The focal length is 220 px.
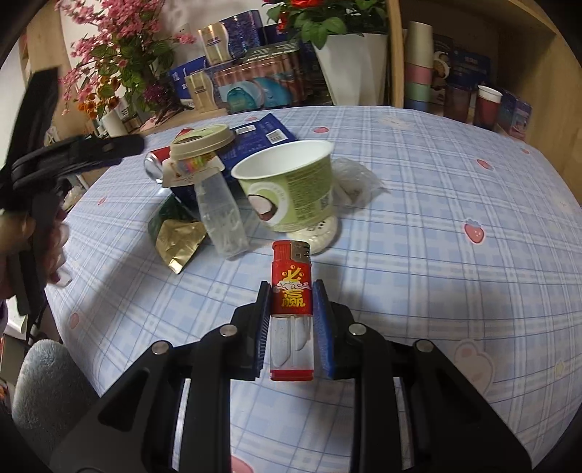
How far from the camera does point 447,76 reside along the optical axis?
1.290ft

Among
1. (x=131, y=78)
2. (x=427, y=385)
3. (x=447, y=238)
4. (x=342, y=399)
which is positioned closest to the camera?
(x=427, y=385)

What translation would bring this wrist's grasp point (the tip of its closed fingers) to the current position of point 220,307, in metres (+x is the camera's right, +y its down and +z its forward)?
(-0.056, 0.022, 0.033)

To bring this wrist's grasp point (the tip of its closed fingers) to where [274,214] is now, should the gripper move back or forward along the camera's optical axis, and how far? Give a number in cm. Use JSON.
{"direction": "forward", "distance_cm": 4.4}

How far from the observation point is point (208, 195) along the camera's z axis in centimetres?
17.0

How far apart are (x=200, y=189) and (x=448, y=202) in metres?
0.244

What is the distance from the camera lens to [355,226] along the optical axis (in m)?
0.193

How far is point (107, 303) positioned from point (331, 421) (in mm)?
244

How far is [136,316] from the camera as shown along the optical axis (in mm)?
164

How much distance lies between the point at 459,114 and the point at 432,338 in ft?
1.731

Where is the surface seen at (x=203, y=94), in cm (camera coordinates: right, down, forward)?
(-31.9, -49.9, 65.1)

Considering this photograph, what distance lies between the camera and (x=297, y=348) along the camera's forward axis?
4.25 inches

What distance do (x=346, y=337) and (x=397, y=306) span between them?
8.6 cm

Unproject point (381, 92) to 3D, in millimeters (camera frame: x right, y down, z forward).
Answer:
(208, -323, 412)

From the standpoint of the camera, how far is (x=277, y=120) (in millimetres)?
282

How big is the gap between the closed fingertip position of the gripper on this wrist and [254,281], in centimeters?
5.4

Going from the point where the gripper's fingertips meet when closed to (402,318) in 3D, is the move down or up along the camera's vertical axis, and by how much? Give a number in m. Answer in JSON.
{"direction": "down", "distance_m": 0.022}

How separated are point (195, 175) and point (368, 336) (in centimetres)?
21.7

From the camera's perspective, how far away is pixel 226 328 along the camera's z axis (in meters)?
0.079

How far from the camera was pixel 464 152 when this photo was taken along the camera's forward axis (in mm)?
251

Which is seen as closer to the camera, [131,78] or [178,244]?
[178,244]

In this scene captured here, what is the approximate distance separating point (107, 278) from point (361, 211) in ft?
0.992

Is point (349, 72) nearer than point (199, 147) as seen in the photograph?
No

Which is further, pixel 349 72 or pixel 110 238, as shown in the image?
pixel 349 72

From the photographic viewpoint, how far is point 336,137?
311 millimetres

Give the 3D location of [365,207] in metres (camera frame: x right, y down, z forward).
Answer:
(0.071, -0.024, 0.207)

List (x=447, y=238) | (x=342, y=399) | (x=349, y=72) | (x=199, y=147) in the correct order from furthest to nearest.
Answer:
1. (x=349, y=72)
2. (x=199, y=147)
3. (x=447, y=238)
4. (x=342, y=399)
